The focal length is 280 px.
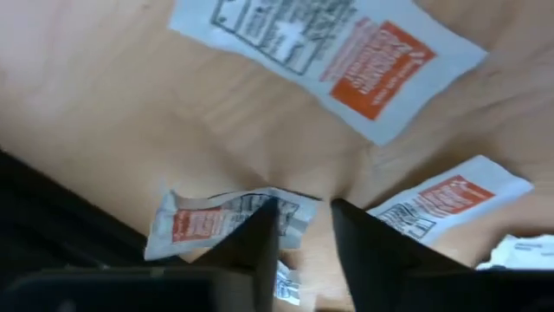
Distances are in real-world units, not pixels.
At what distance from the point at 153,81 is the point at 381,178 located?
7.4cm

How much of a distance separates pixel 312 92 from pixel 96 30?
5.5 cm

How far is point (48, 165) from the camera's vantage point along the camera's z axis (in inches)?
4.16

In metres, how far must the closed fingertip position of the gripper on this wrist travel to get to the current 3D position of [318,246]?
0.026

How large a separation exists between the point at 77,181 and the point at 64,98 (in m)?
0.043

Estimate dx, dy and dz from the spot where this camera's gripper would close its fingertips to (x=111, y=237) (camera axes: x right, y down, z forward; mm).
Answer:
(-87, 17, 17)

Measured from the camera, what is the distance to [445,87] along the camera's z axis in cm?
6.7

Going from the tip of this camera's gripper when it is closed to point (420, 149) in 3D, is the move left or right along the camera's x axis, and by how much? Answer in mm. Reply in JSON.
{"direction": "right", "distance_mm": 31}

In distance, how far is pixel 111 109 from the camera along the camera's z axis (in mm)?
83

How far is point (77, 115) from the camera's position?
0.086 meters

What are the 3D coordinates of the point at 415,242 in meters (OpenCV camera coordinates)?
(0.034, 0.021, 0.069)

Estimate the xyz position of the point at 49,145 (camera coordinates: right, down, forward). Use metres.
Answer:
(-0.081, -0.005, 0.097)

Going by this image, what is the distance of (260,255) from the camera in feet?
0.212

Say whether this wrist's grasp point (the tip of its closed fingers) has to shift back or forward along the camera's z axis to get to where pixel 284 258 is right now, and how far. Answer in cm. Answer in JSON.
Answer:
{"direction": "forward", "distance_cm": 2.9}

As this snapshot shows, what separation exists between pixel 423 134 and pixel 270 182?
0.165 ft

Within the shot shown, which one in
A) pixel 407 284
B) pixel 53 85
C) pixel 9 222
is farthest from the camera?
pixel 9 222

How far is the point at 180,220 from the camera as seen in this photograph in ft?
0.334

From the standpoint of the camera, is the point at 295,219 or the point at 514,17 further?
the point at 295,219

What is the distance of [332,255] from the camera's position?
0.130 meters

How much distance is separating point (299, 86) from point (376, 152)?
32 millimetres

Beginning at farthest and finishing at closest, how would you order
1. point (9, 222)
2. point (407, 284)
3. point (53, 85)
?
point (9, 222)
point (53, 85)
point (407, 284)

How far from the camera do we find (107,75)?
0.246 ft

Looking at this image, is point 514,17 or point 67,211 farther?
point 67,211

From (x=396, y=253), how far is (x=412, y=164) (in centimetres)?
3.3

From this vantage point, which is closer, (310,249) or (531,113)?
(531,113)

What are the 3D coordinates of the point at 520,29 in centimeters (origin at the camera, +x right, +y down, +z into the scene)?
(5.0, -2.6, 5.7)

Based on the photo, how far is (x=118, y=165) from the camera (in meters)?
0.102
